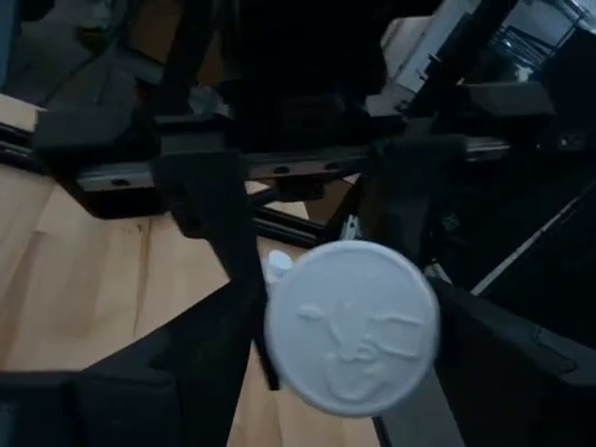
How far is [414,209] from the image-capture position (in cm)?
15.7

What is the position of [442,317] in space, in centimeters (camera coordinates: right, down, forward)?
(3.3, 2.2, 9.2)

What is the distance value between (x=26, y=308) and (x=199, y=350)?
480mm

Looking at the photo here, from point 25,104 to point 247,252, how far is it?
753 mm

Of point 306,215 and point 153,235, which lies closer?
point 153,235

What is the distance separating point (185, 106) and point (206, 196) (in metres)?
0.444

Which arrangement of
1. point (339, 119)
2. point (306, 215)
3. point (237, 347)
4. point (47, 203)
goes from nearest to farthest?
point (237, 347) < point (339, 119) < point (47, 203) < point (306, 215)

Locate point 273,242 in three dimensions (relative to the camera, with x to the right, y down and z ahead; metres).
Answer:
(-0.047, 0.037, 0.782)

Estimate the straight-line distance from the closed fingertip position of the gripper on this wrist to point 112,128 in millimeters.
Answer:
103

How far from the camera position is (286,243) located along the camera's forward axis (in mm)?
797

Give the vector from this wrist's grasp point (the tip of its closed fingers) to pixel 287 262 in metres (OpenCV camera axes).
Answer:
(-0.028, 0.039, 0.494)

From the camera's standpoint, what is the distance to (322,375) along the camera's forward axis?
0.095 meters

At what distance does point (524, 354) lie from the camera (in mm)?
64

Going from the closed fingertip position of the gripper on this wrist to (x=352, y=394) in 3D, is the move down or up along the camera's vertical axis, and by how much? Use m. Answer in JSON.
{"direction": "down", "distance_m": 0.020}

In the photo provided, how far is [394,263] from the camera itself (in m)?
0.101

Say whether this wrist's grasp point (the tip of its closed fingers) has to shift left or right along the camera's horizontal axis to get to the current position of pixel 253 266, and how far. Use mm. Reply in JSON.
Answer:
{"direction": "left", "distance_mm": 28}

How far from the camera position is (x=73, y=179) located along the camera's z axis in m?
0.152

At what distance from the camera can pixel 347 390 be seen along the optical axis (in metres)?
0.095

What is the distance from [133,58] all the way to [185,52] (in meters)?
2.163

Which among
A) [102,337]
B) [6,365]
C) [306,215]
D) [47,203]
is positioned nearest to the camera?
[6,365]

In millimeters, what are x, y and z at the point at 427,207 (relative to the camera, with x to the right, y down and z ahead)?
(52, -6, 159)

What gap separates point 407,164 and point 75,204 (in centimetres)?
57.8

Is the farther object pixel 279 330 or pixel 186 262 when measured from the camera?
pixel 186 262

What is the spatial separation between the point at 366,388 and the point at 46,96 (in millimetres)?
2643

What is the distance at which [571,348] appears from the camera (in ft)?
0.217

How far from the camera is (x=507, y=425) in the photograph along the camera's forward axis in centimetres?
6.9

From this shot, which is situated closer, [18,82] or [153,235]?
[153,235]
